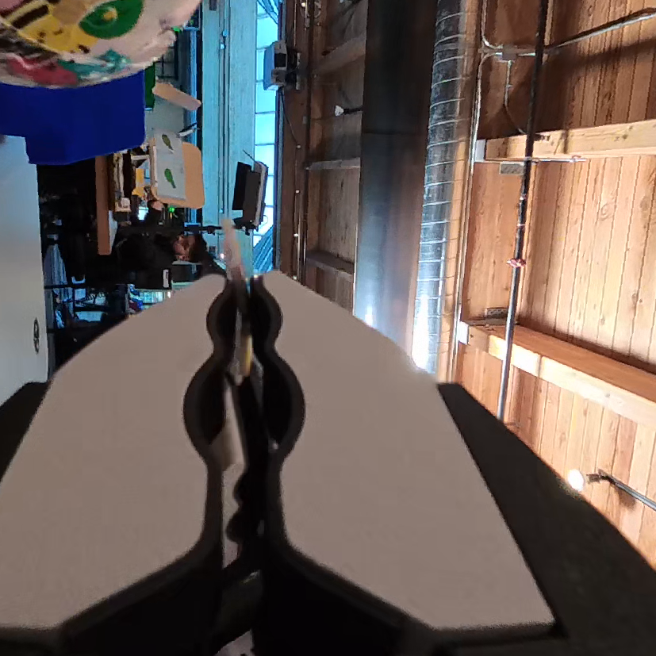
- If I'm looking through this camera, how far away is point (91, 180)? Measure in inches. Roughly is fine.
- It's 67 inches away.
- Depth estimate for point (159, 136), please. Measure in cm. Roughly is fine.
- I'd say 268 centimeters.
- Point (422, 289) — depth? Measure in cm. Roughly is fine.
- 428 centimeters, roughly.
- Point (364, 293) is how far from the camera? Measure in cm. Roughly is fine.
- Approximately 477 centimeters.
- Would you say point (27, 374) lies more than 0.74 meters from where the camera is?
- No
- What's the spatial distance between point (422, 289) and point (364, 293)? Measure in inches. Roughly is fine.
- It comes to 24 inches.
